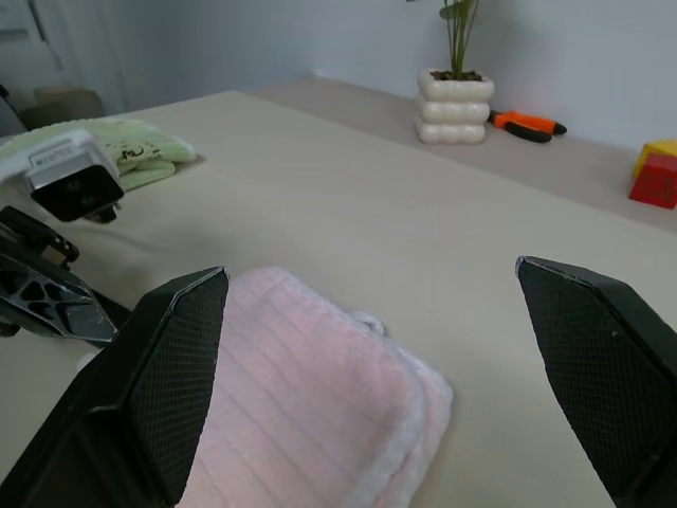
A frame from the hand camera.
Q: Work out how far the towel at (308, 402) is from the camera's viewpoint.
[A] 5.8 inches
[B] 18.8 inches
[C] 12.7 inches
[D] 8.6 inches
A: [D] 8.6 inches
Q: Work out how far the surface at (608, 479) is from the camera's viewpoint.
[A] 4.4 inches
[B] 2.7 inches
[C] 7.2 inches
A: [B] 2.7 inches
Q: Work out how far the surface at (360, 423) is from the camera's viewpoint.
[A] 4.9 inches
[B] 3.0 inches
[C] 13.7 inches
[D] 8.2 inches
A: [D] 8.2 inches
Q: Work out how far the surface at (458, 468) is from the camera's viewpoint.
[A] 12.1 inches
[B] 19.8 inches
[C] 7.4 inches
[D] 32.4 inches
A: [C] 7.4 inches
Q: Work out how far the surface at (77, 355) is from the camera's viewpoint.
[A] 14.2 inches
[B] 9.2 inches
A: [B] 9.2 inches
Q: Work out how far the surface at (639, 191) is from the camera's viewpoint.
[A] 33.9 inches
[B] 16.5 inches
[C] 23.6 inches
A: [B] 16.5 inches
